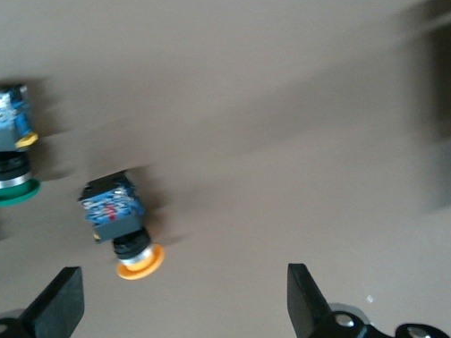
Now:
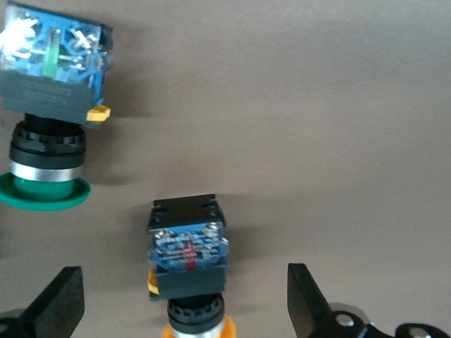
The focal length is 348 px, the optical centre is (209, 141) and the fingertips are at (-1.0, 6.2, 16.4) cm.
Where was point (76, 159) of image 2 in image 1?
[23, 169]
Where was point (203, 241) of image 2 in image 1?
[114, 201]
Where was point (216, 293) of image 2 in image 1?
[138, 231]
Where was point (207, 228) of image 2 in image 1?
[114, 193]
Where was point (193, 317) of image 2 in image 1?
[126, 249]
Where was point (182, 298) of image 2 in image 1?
[116, 238]
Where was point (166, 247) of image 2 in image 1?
[93, 209]
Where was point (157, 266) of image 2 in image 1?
[91, 222]
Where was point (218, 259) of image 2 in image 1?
[129, 211]
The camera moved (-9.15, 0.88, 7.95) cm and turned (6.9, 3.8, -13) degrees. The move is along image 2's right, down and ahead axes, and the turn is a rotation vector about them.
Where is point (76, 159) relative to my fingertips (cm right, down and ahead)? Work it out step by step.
Match in image 1: (23, 169)
Lens distortion: small
Corrected for the turn = (23, 169) rotated by (-6.9, -3.8, 13) degrees = (-16, 166)
Parallax in x = -16 - 76 = -92 px
Pixels from centre = -16 - 209 = -225 px
Depth = (focal length * move right - pixels from centre * move ahead) / parallax = (348 * (-9.15) - (-225) * 7.95) / (-92) = (-3184.2 - (-1788.75)) / (-92) = -1395.45 / (-92) = 15.2 cm
Right of the camera = (x - centre x) * depth / focal length = (76 - 209) * 15.2 / 348 = -5.8 cm
Down from the camera = (y - centre y) * depth / focal length = (159 - 141) * 15.2 / 348 = 0.8 cm
Offset = (right, down, depth) - fingertips = (-5.8, 0.8, 15.2) - (-1.0, 6.2, 16.4) = (-4.8, -5.4, -1.2) cm
Between the fingers? no
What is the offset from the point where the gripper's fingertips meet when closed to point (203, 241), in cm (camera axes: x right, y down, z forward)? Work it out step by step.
Match in image 1: (114, 201)
Lens distortion: small
Corrected for the turn = (114, 201) rotated by (-6.9, -3.8, 13) degrees = (70, 220)
Parallax in x = 70 - 203 = -133 px
Pixels from centre = 70 - 209 = -139 px
Depth = (focal length * move right - pixels from centre * move ahead) / parallax = (348 * (-9.15) - (-139) * 7.95) / (-133) = (-3184.2 - (-1105.05)) / (-133) = -2079.15 / (-133) = 15.6 cm
Right of the camera = (x - centre x) * depth / focal length = (203 - 209) * 15.6 / 348 = -0.3 cm
Down from the camera = (y - centre y) * depth / focal length = (241 - 141) * 15.6 / 348 = 4.5 cm
Offset = (right, down, depth) - fingertips = (-0.3, 4.5, 15.6) - (-1.0, 6.2, 16.4) = (0.7, -1.7, -0.8) cm
Between the fingers? maybe
